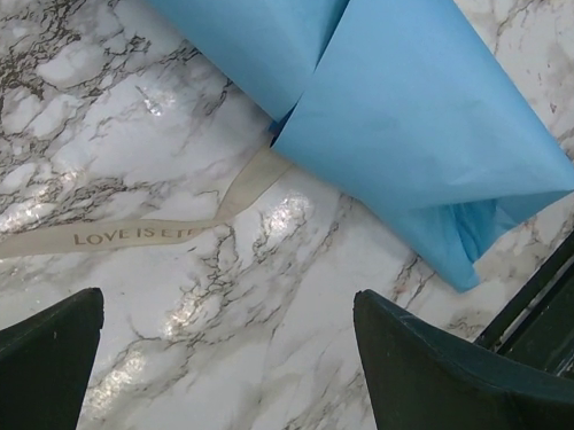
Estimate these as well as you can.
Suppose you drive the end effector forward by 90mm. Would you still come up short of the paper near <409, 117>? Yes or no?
yes
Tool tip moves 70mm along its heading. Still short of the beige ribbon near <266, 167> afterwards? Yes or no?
yes
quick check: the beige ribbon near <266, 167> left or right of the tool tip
right
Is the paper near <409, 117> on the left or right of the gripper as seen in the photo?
right
